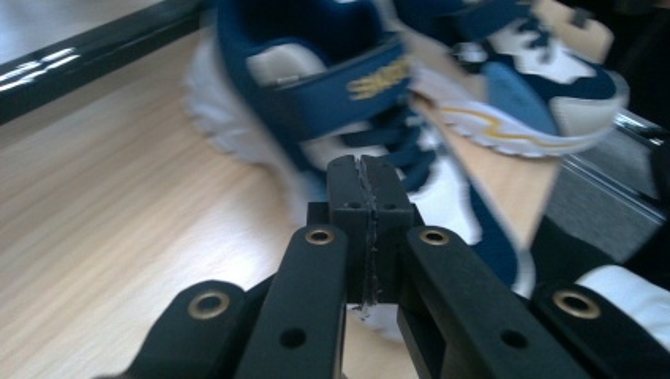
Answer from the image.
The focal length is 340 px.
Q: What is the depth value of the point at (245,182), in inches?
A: 7.8 in
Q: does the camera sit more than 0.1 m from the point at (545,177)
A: yes
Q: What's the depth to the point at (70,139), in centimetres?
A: 19.2 cm
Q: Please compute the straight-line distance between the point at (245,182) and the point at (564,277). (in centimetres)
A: 25.7 cm
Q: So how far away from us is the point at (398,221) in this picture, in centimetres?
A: 8.6 cm
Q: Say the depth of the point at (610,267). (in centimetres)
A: 29.2 cm
